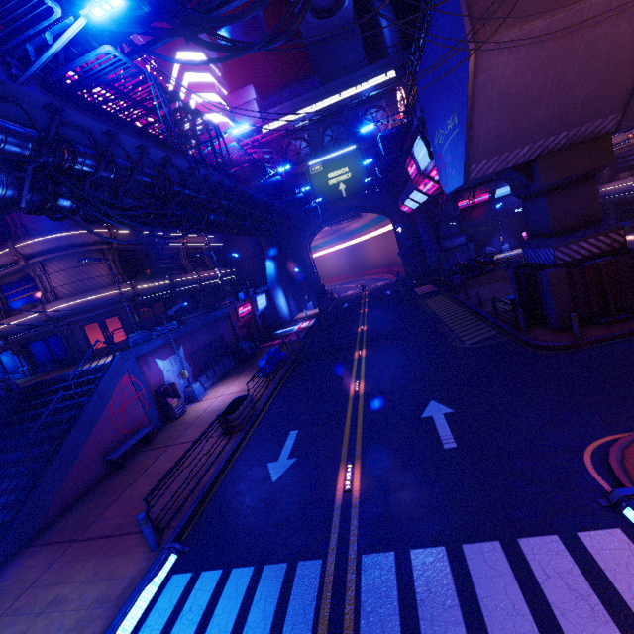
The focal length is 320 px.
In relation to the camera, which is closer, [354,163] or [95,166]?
[95,166]

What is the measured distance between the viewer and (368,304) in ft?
118

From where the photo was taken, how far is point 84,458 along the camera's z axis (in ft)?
43.7

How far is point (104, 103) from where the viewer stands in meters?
9.51

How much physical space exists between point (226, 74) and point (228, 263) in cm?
3037

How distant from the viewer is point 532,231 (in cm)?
1558

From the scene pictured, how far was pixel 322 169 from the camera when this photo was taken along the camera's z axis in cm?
4094

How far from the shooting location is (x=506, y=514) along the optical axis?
6734 millimetres

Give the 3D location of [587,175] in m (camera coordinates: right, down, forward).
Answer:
(11.28, -5.88, 13.20)

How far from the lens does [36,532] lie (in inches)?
436

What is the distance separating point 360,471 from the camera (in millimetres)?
9469

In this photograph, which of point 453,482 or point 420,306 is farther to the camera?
point 420,306

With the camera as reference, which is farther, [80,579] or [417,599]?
[80,579]

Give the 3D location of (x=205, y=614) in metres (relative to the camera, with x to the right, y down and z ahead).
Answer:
(-2.34, 6.24, 6.64)

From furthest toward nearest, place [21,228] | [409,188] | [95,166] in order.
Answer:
[409,188], [21,228], [95,166]

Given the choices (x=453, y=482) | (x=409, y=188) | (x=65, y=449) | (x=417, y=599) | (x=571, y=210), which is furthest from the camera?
(x=409, y=188)

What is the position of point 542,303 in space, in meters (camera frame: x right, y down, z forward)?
(10.69, -0.63, 15.03)

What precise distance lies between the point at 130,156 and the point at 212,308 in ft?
58.1

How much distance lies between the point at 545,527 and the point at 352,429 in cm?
642

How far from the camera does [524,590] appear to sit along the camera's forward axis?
17.5 ft

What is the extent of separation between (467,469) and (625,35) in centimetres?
1423

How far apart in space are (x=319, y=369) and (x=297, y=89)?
41.6 m

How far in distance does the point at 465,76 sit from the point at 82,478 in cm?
2089
